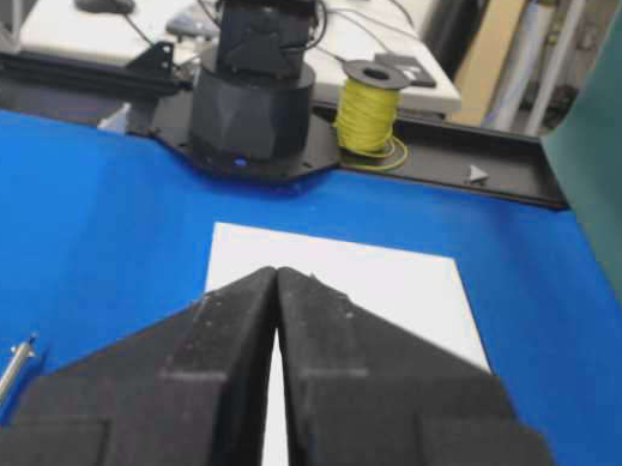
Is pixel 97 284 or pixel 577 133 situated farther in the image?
pixel 577 133

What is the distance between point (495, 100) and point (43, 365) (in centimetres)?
220.5

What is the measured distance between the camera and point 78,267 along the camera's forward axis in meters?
0.584

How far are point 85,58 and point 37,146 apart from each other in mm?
316

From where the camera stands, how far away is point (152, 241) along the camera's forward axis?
2.070 feet

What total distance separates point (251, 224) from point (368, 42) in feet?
2.187

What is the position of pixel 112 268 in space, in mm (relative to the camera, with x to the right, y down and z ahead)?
(-152, 27, 591)

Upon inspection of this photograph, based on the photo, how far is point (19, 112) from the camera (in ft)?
2.625

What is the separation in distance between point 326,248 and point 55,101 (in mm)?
367

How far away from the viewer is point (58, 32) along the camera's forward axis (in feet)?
3.371

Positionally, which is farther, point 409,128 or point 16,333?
point 409,128

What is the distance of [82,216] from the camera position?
0.640 meters

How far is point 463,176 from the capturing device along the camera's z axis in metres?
0.867

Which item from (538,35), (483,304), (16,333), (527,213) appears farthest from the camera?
(538,35)

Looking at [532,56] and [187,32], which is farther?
[532,56]

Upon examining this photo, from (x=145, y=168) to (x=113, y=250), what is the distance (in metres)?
0.143

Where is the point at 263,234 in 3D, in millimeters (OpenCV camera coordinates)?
(-41, 1, 665)

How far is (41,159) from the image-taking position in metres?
0.706

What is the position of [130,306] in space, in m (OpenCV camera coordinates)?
(-0.131, 0.053, 0.558)

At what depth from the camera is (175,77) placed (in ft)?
2.954

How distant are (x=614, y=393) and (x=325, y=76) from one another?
635 mm

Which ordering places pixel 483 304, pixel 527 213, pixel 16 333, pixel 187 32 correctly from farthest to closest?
pixel 187 32, pixel 527 213, pixel 483 304, pixel 16 333

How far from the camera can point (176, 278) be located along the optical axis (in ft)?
1.956
